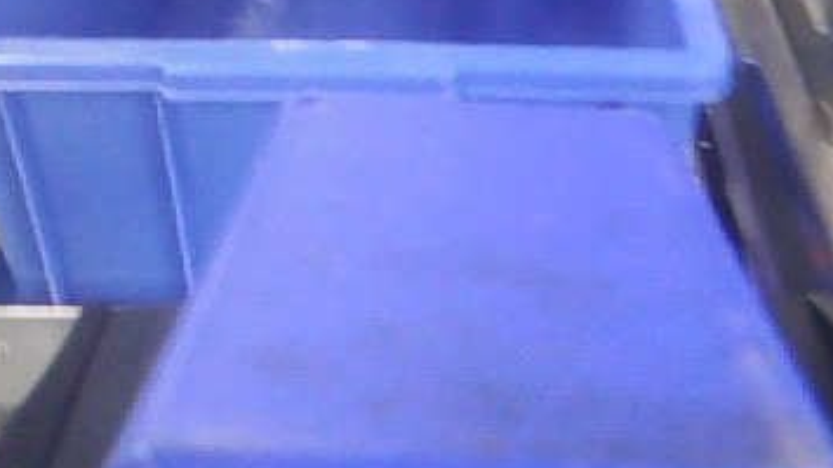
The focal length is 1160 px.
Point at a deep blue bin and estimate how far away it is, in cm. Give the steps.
Pixel: (476, 408)
Edges: (151, 380), (798, 380)
Size in the image = 798 − 151 = 647 px
Real size ≈ 4.1 cm
Distance from the camera = focal length × real size ÷ size in the image = 1160 × 4.1 ÷ 647 = 7.4 cm
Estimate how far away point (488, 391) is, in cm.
7.4
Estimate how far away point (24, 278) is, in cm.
58.1
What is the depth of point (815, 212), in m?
0.69
